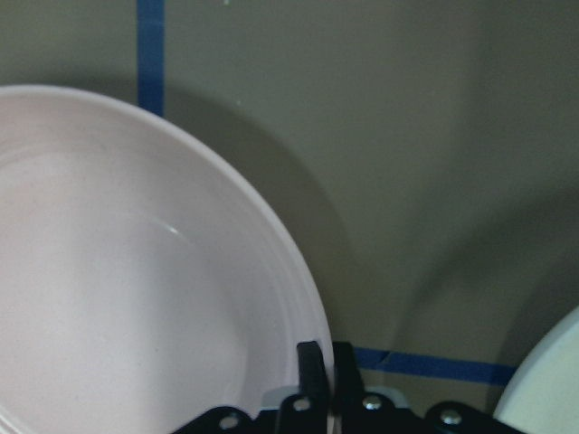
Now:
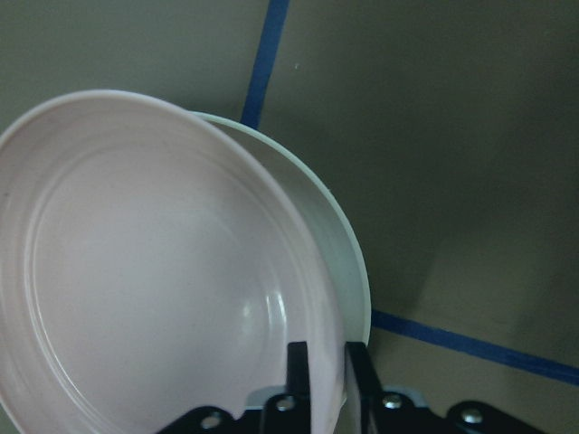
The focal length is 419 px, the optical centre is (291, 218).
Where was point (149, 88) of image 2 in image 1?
out of view
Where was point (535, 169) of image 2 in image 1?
out of view
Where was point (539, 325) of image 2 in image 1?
out of view
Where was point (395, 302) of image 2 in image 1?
out of view
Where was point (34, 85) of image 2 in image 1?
[463, 186]
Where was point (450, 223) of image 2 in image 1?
out of view
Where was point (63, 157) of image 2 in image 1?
out of view
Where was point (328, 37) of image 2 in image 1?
out of view
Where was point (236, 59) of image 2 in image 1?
out of view
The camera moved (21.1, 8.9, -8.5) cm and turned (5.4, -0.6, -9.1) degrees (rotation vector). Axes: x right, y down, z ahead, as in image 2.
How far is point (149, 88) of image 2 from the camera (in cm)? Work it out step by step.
Match in image 1: out of view, so can't triangulate
Depth by eye ~ 23.0 cm
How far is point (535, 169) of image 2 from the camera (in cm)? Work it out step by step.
Match in image 1: out of view, so can't triangulate
Depth by eye ~ 21.3 cm
